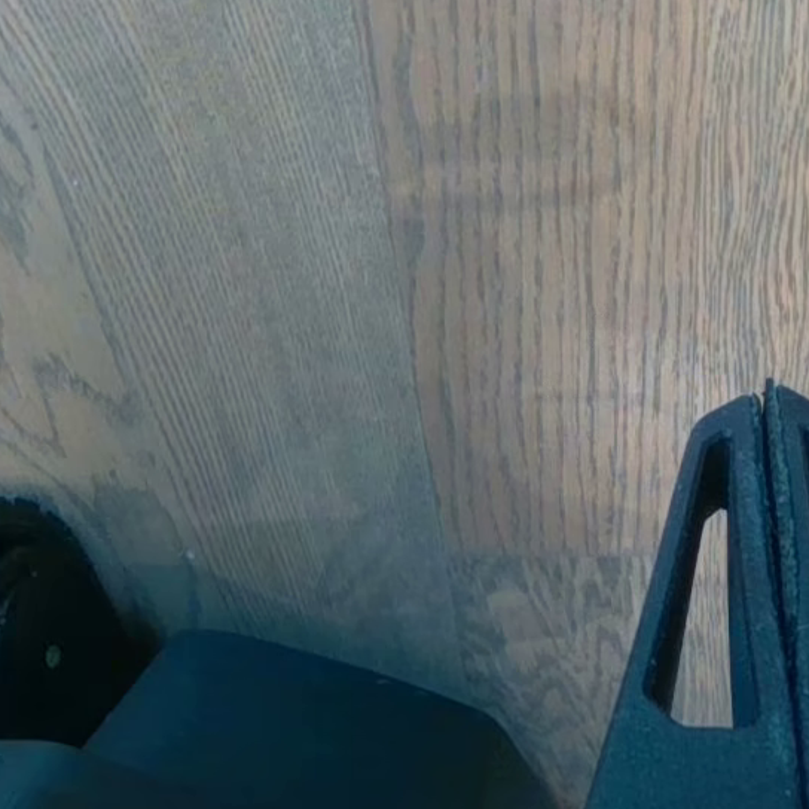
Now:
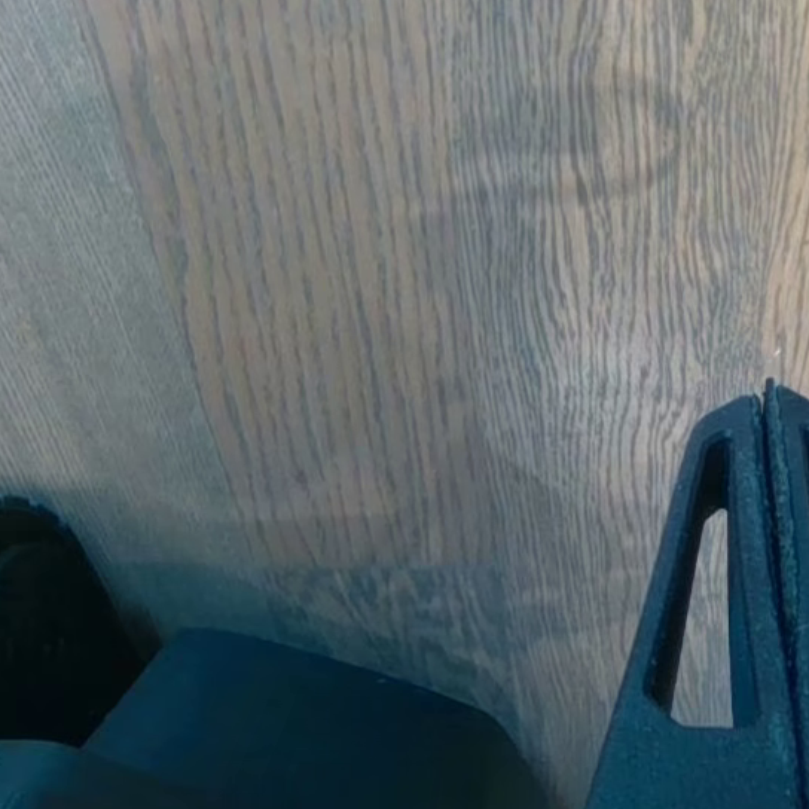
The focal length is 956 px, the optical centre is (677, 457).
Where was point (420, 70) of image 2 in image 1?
[684, 50]
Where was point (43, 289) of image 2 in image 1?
[277, 272]
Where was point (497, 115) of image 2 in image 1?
[754, 95]
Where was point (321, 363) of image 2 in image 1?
[543, 347]
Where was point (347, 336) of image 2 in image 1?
[572, 320]
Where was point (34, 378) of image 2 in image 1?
[255, 363]
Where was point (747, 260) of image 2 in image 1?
out of view
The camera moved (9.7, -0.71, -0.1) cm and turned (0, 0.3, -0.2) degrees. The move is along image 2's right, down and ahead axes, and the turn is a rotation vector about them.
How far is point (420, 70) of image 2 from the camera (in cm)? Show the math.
Same point in image 1: (684, 50)
Lens distortion: small
Without the rotation = (684, 50) rotated by (0, -0.3, 0.2) degrees = (680, 50)
Disparity in x = 680 - 420 = 260 px
Pixels from centre = 680 - 677 = 3 px
Depth = (focal length * move right - pixels from centre * move ahead) / disparity = (956 * 9.7 - 3 * (-0.1)) / 260 = (9273.2 - (-0.3)) / 260 = 9273.5 / 260 = 35.7 cm
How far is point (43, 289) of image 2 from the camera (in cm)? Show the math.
Same point in image 1: (277, 272)
Lens distortion: small
Without the rotation = (277, 272) rotated by (0, -0.3, 0.2) degrees = (272, 270)
Disparity in x = 272 - 43 = 229 px
Pixels from centre = 272 - 677 = -405 px
Depth = (focal length * move right - pixels from centre * move ahead) / disparity = (956 * 9.7 - (-405) * (-0.1)) / 229 = (9273.2 - 40.5) / 229 = 9232.7 / 229 = 40.3 cm
